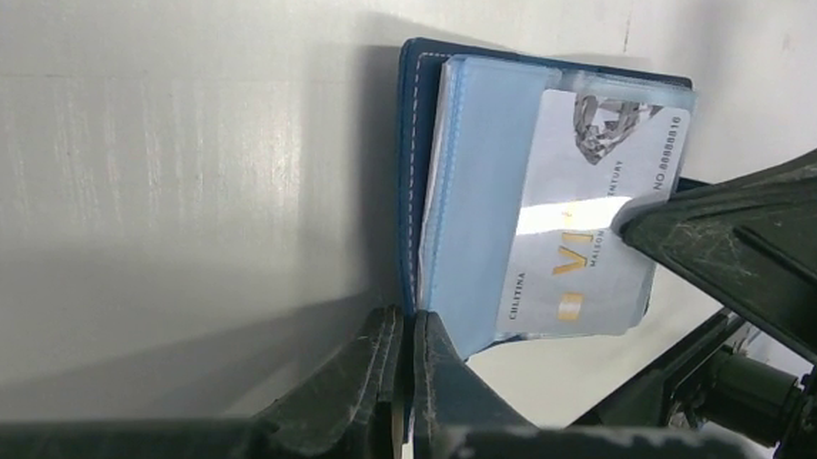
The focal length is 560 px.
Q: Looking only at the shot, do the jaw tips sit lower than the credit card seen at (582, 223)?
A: yes
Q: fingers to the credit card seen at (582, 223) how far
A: 0.07 m
